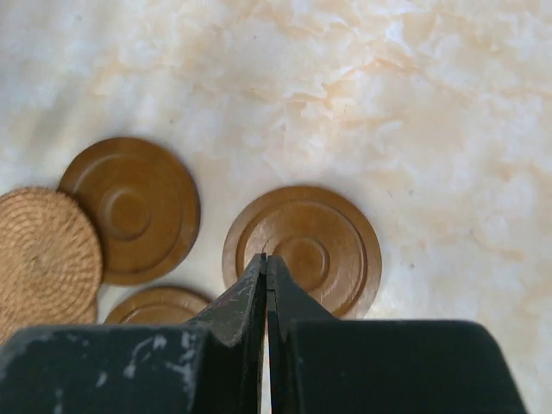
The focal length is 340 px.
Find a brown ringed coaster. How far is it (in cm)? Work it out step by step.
Location: (305, 224)
Edges: (232, 226), (381, 266)
Apparent size = √((381 − 232)² + (266 − 226)²) = 154 px
Real size ≈ 10.7 cm
Depth = focal length × real size ÷ apparent size = 340 × 10.7 ÷ 154 = 23.6 cm
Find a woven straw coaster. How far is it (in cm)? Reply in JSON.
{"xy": [50, 254], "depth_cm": 24.5}
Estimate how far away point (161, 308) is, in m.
0.24
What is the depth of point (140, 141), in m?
0.24
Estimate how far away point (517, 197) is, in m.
0.23
